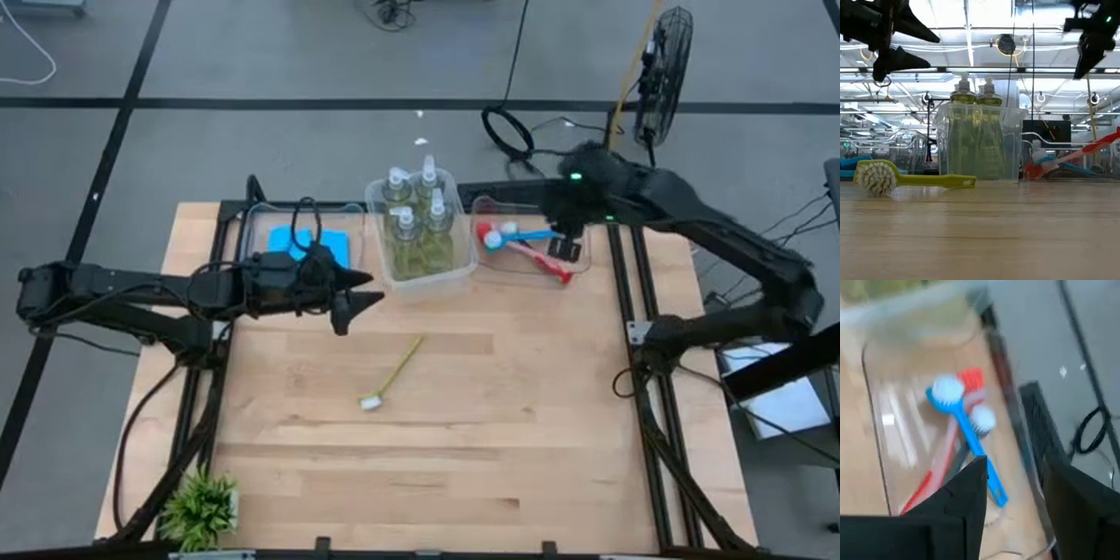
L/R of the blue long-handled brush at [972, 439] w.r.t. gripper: Left
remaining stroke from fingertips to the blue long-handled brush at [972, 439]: 0.20 m
